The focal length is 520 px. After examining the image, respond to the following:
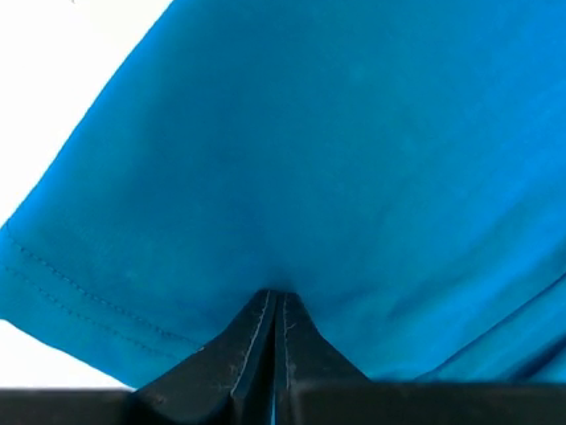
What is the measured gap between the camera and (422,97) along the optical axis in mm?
128

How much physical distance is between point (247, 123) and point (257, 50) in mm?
17

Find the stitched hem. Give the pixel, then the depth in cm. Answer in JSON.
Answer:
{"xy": [62, 281], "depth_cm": 13.8}

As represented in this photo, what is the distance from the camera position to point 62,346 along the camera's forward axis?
144mm

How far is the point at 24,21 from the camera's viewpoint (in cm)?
11.2

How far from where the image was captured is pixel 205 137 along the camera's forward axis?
12.7 centimetres

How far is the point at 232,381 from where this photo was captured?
82mm

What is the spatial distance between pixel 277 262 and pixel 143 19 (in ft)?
0.228

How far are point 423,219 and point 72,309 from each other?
9.9 centimetres

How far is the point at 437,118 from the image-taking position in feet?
0.426

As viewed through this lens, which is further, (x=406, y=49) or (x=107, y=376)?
(x=107, y=376)

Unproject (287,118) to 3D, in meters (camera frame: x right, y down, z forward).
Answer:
(0.001, -0.023, 0.128)

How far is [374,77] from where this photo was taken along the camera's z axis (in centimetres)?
12.6

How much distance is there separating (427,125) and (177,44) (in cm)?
6.3

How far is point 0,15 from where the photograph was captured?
112 millimetres

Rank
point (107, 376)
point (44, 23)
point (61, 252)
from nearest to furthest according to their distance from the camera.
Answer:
1. point (44, 23)
2. point (61, 252)
3. point (107, 376)

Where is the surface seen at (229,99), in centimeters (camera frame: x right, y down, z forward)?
(-1.3, -2.6, 12.4)

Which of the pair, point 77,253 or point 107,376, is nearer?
point 77,253
